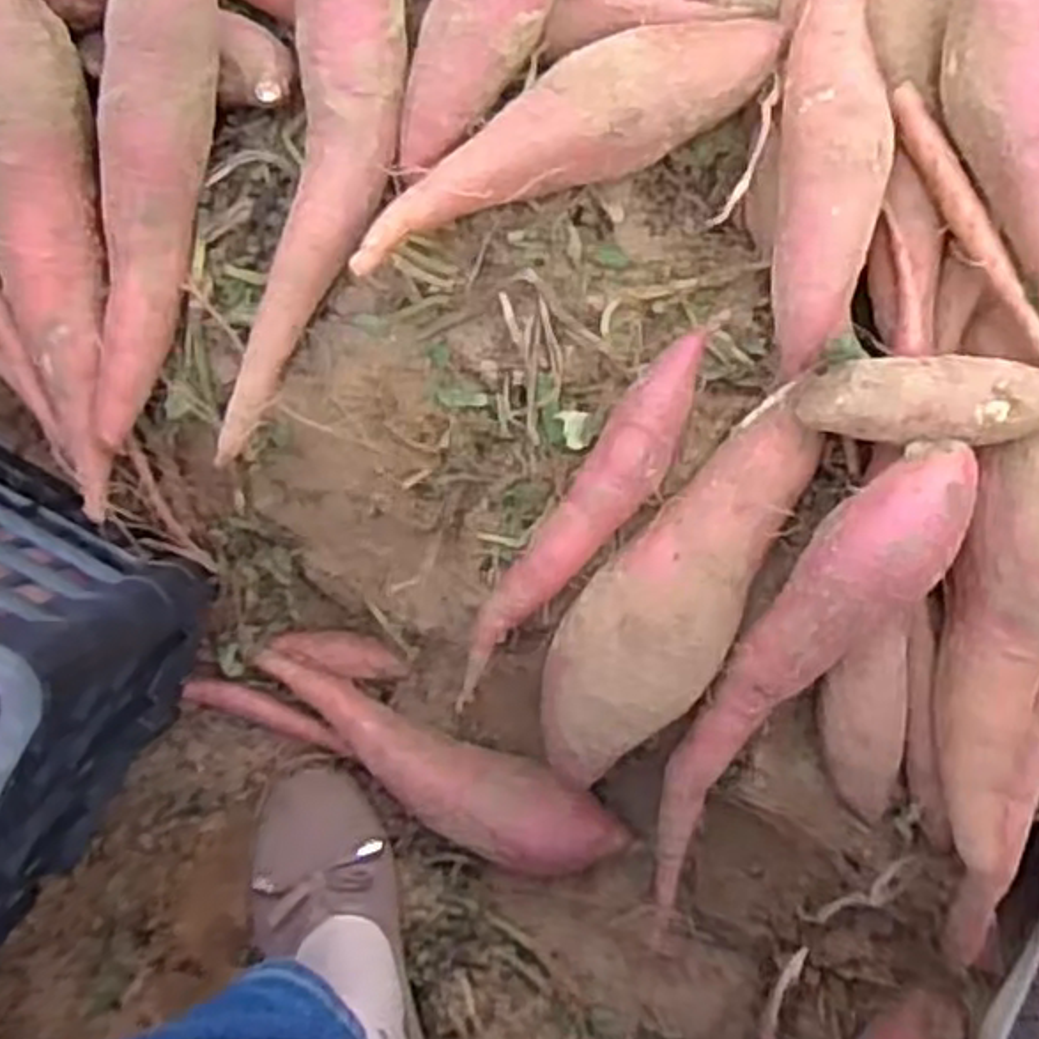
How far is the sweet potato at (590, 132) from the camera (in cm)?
49.4
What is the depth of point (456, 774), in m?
0.601
